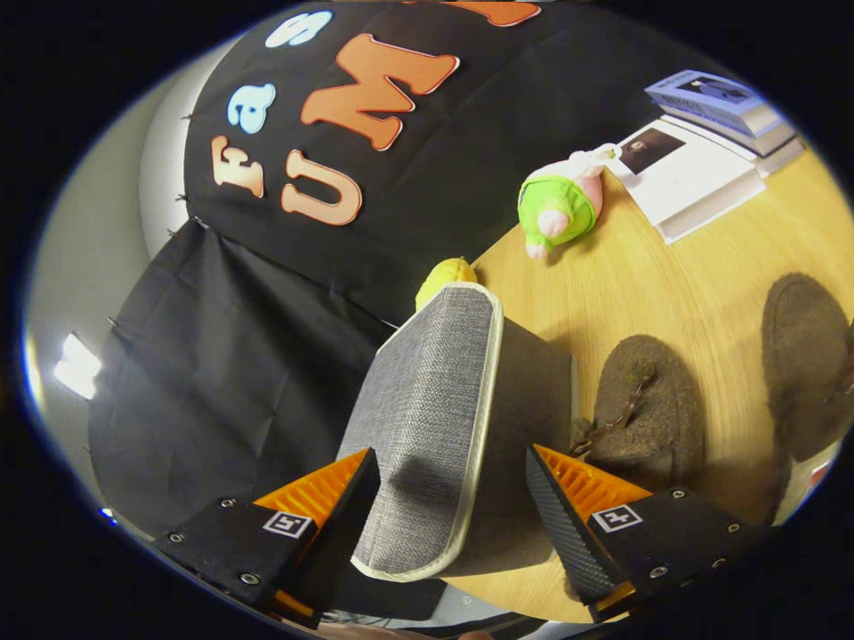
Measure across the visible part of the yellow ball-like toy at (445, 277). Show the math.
True span ~ 12.3 cm
Endpoints: (418, 291), (470, 266)
Span in pixels = sqrt((470 - 418)**2 + (291 - 266)**2) = 58 px
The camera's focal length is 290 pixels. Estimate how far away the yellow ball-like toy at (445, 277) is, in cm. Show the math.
Distance = focal length * true span / span in pixels = 290 * 12.3 / 58 = 61.5 cm
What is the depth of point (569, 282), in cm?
37.3
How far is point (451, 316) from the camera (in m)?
0.205
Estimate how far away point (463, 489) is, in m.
0.133
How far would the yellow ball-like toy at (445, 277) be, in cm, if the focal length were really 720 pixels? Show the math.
Distance = focal length * true span / span in pixels = 720 * 12.3 / 58 = 152.7 cm
